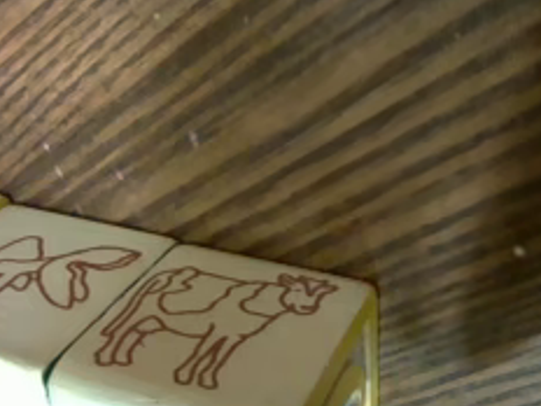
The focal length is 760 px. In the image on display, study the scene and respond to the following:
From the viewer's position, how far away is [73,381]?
0.09 meters

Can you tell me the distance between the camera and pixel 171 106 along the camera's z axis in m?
0.10

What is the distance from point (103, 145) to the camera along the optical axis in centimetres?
11.3

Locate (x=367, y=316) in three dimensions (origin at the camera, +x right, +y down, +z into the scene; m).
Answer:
(0.013, 0.015, 0.102)

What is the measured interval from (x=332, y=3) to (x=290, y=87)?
0.01 m

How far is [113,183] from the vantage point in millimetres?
116

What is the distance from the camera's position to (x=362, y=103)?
0.09m

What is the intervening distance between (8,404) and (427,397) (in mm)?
55

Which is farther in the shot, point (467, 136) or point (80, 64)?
point (80, 64)

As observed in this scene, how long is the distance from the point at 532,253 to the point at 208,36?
48 mm

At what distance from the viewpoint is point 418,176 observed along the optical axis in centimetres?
9.2

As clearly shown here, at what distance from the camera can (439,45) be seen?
0.08m

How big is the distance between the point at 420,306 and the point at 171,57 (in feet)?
0.15

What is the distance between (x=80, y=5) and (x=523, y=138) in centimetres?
5.9

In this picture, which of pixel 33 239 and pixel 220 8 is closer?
pixel 220 8

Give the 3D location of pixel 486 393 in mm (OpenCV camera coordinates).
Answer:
(31, 27, 104)

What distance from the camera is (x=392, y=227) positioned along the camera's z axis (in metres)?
0.10

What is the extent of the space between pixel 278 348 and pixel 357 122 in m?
0.03

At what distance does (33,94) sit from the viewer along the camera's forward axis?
114 millimetres

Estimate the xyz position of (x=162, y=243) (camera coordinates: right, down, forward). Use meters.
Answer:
(-0.015, 0.006, 0.115)

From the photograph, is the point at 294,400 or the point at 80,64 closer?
the point at 294,400
